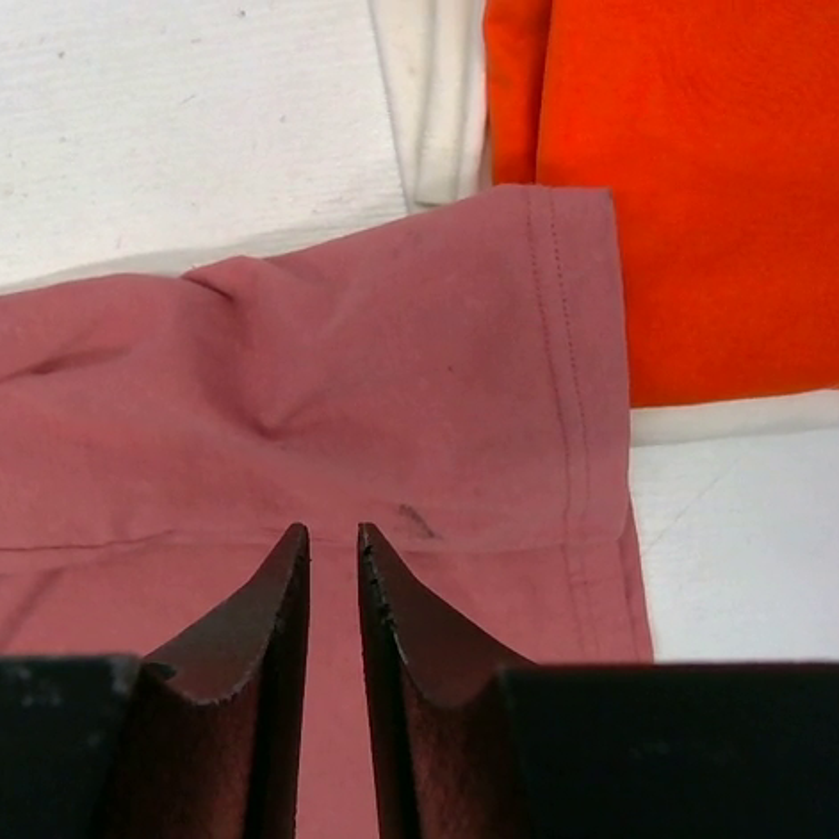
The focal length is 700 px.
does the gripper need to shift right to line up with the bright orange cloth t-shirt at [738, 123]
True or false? True
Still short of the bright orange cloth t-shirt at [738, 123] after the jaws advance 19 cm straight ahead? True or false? False
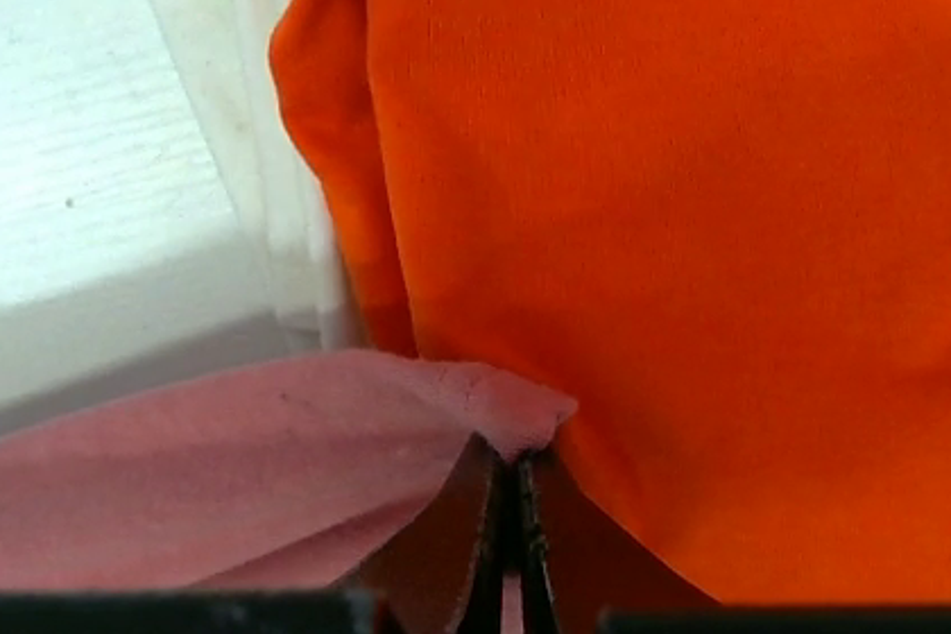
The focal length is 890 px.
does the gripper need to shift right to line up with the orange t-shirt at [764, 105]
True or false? True
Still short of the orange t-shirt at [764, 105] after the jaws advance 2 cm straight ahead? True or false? True
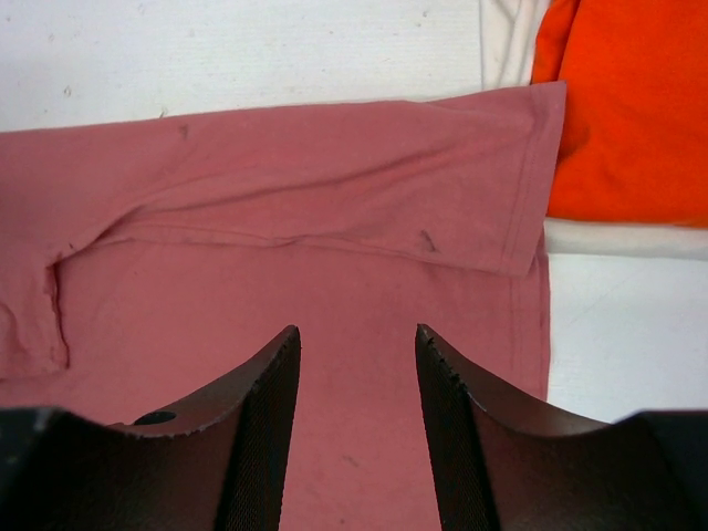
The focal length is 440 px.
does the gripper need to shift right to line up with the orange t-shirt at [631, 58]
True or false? True
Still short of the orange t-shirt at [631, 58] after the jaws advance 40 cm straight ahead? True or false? False
